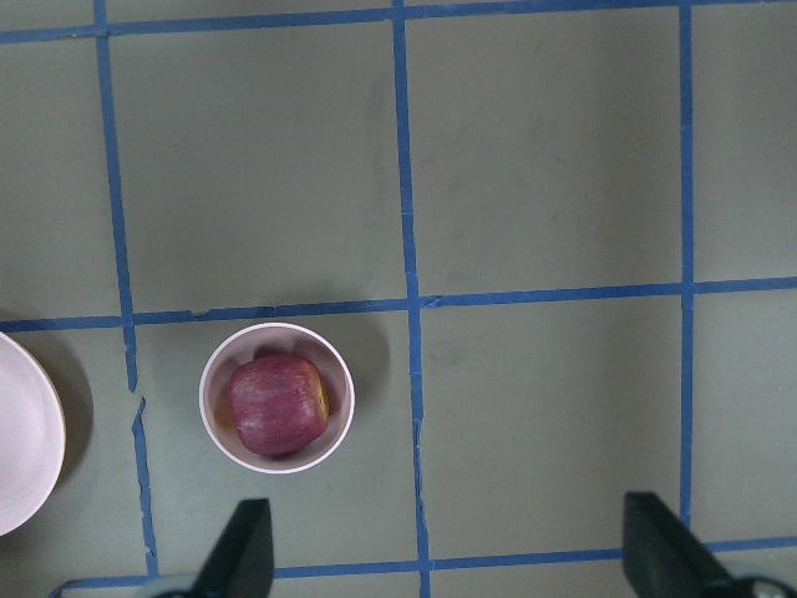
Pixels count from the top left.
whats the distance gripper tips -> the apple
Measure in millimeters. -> roughly 300 millimeters
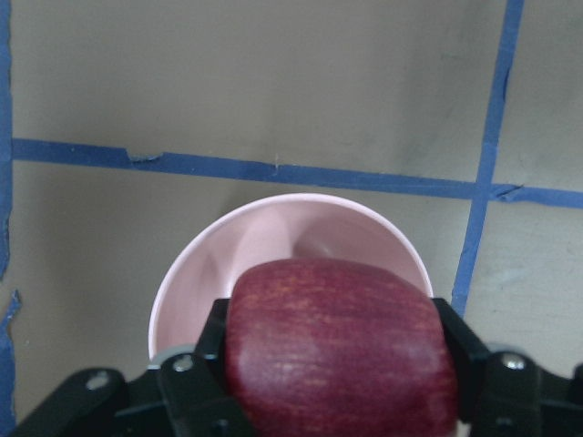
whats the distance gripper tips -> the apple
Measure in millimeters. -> roughly 46 millimeters
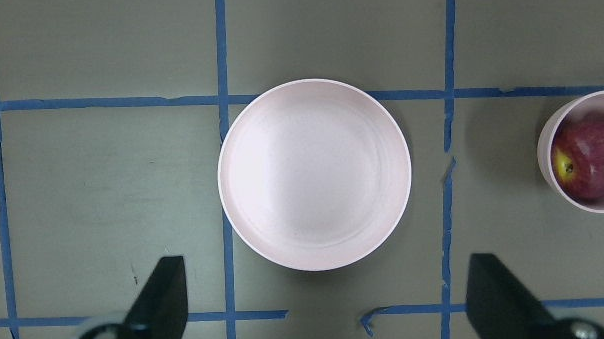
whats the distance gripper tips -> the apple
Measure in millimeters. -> roughly 391 millimeters
